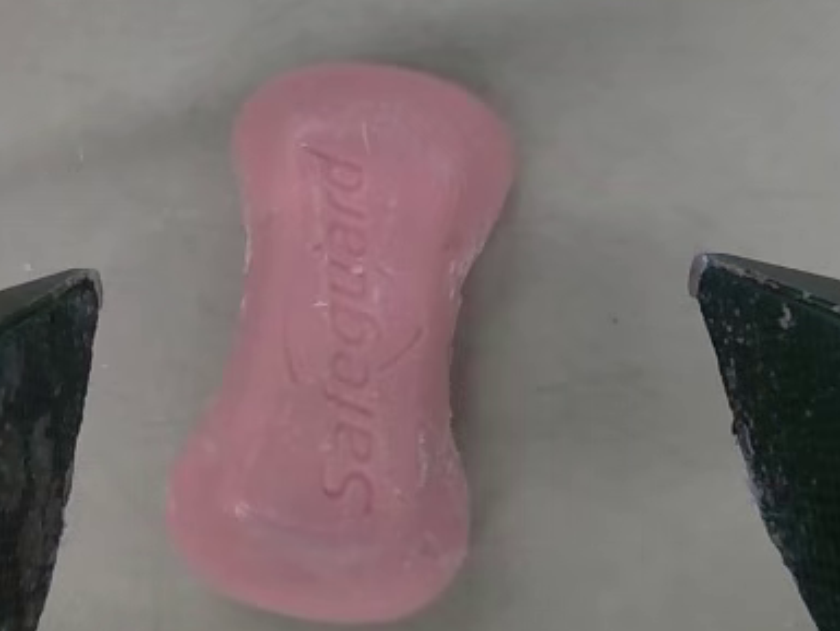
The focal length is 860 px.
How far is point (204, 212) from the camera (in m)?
0.15
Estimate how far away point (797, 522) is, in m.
0.08
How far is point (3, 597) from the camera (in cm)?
7.0
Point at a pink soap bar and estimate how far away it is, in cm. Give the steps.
Pixel: (319, 490)
Edge pixels: (307, 616), (373, 66)
Size in the image = √((373 − 307)² + (616 − 66)²) = 554 px
Physical size ≈ 8.8 cm
Distance = focal length × physical size / size in the image = 860 × 8.8 / 554 = 13.7 cm
